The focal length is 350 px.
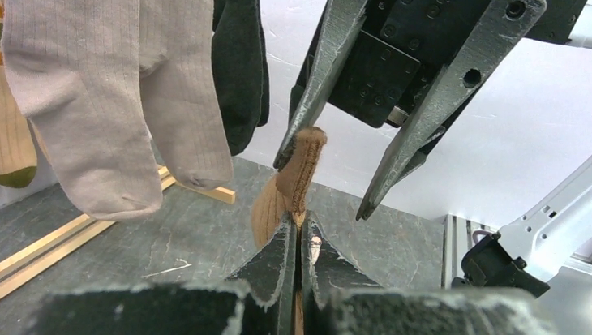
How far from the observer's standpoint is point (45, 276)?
47.6 centimetres

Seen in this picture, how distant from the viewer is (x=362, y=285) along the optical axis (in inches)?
2.80

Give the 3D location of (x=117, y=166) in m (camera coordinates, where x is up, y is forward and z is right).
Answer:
(0.001, 0.308, -0.155)

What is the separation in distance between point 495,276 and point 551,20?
293mm

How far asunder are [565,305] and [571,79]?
1.232ft

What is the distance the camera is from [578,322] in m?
0.53

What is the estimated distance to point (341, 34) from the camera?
6.50 inches

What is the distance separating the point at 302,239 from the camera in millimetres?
112

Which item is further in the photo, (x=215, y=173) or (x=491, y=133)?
(x=491, y=133)

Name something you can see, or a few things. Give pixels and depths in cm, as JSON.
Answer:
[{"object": "hanging pale grey ribbed socks", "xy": [110, 85], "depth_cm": 27.3}, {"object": "tan ribbed sock", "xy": [294, 173], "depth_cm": 12.6}]

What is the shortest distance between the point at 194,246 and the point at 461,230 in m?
0.52

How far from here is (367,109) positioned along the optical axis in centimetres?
21.6

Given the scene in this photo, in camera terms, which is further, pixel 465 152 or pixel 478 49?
pixel 465 152

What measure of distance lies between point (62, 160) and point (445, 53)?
0.30 metres

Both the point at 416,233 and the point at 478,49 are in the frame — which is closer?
the point at 478,49

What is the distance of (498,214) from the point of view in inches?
28.00

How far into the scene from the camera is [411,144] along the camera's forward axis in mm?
160

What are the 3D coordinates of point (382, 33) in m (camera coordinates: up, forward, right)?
(0.072, 0.189, 0.047)
